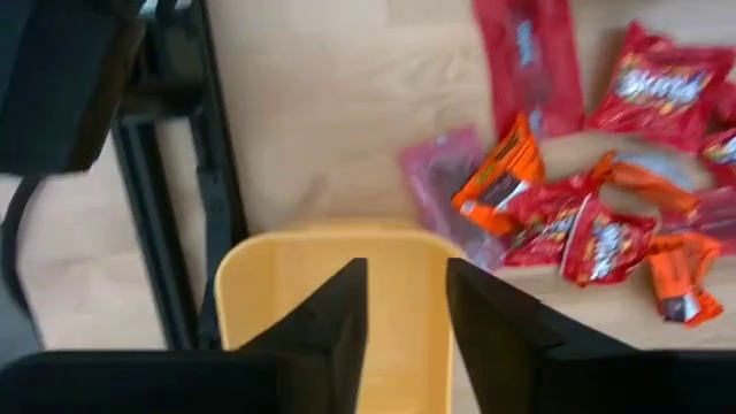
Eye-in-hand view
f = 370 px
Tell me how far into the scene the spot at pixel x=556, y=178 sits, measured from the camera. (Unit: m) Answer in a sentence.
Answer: The distance between the lens and the spot at pixel x=556, y=178 is 0.268 m.
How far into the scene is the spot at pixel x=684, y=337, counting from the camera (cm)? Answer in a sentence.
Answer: The z-distance from the camera to the spot at pixel x=684, y=337 is 29.7 cm.
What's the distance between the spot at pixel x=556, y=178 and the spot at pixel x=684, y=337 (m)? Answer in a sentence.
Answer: The spot at pixel x=556, y=178 and the spot at pixel x=684, y=337 sit about 0.176 m from each other.
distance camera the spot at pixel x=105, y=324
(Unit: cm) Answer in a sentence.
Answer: The camera is separated from the spot at pixel x=105, y=324 by 32.1 cm.
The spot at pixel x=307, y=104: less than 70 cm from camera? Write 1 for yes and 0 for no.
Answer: 1
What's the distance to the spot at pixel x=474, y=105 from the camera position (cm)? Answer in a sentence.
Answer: Relative to the camera, the spot at pixel x=474, y=105 sits at a depth of 25.8 cm.
